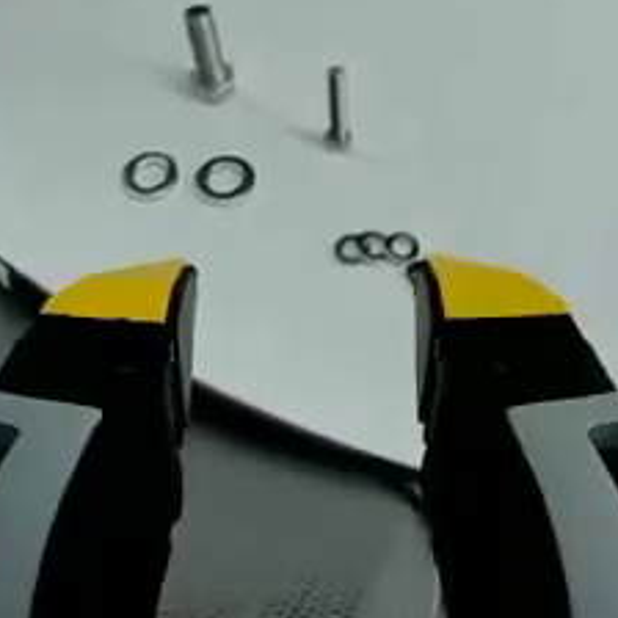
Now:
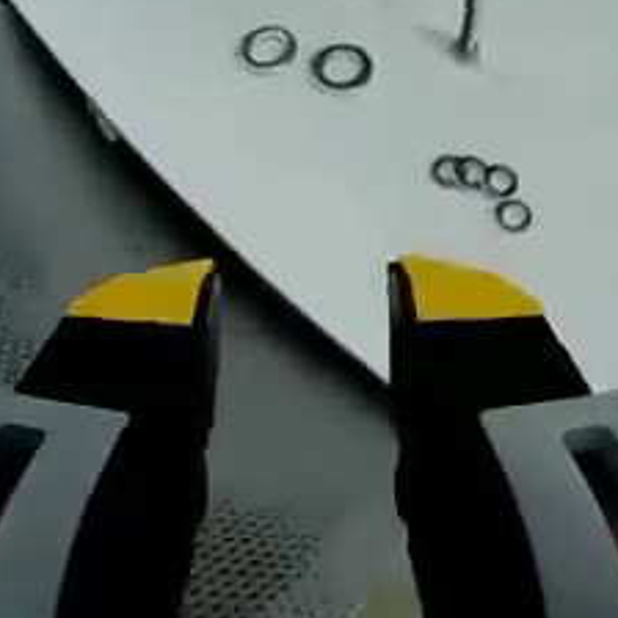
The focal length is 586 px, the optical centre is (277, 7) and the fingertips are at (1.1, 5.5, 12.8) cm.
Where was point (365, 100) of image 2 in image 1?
[254, 204]
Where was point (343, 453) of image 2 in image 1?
[342, 528]
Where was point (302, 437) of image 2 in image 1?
[296, 524]
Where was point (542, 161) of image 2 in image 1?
[439, 221]
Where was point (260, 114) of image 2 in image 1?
[156, 235]
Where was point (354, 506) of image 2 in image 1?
[380, 565]
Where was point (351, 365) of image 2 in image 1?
[317, 447]
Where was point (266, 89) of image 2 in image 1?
[156, 212]
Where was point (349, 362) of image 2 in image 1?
[314, 445]
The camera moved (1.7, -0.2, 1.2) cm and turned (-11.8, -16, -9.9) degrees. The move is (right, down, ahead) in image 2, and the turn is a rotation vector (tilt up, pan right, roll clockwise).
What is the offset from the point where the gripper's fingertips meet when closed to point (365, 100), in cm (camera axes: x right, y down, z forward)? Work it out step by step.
Same point in image 1: (254, 204)
Lens distortion: too large to triangulate
Depth: about 32.1 cm
Right of the camera = (x - centre x) * depth / focal length = (365 - 277) * 32.1 / 586 = 4.8 cm
Down from the camera = (y - centre y) * depth / focal length = (100 - 7) * 32.1 / 586 = 5.1 cm
Offset = (right, down, depth) - fingertips = (4.8, 5.1, 32.1) - (1.1, 5.5, 12.8) = (3.7, -0.4, 19.3) cm
Between the fingers? no
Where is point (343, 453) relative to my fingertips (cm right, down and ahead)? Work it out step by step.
Same point in image 1: (342, 528)
Lens distortion: too large to triangulate
Depth: about 18.8 cm
Right of the camera: about 2.7 cm
Down from the camera: about 18.3 cm
Offset = (right, down, depth) - fingertips = (2.7, 18.3, 18.8) - (1.1, 5.5, 12.8) = (1.6, 12.8, 6.0) cm
Between the fingers? no
